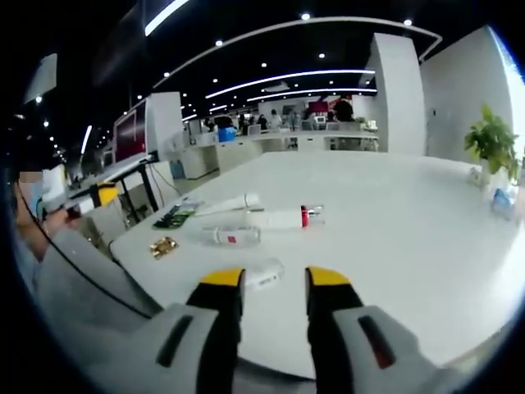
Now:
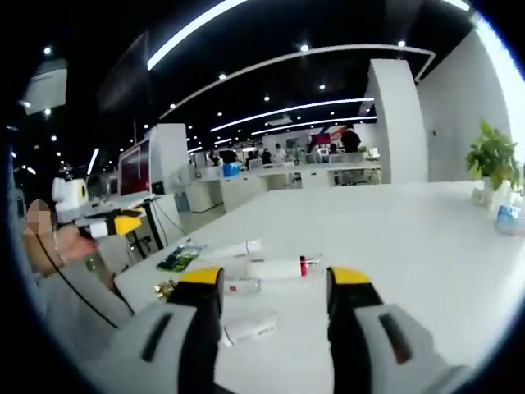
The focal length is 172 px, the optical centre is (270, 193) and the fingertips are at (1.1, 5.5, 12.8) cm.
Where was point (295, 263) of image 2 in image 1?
[296, 212]
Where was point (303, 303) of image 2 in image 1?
[305, 252]
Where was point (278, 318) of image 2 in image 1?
[280, 267]
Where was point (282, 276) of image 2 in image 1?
[283, 226]
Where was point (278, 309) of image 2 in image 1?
[280, 258]
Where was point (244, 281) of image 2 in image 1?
[243, 230]
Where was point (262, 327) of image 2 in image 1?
[263, 276]
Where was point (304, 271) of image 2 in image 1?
[305, 221]
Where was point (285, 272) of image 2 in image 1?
[286, 223]
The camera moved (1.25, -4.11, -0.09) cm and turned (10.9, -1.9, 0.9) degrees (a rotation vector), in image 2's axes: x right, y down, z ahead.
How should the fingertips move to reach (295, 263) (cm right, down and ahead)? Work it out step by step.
Match in image 1: (296, 212)
Lens distortion: too large to triangulate
Estimated depth ≈ 32.5 cm
Right of the camera ≈ 5.1 cm
Down from the camera ≈ 14.0 cm
Offset = (right, down, depth) - fingertips = (5.1, 14.0, 32.5) - (1.1, 5.5, 12.8) = (4.0, 8.5, 19.7) cm
Between the fingers? no
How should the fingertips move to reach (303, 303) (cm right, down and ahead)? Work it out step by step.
Match in image 1: (305, 252)
Lens distortion: too large to triangulate
Estimated depth ≈ 25.7 cm
Right of the camera ≈ 5.8 cm
Down from the camera ≈ 19.5 cm
Offset = (right, down, depth) - fingertips = (5.8, 19.5, 25.7) - (1.1, 5.5, 12.8) = (4.7, 14.0, 12.9) cm
Between the fingers? no
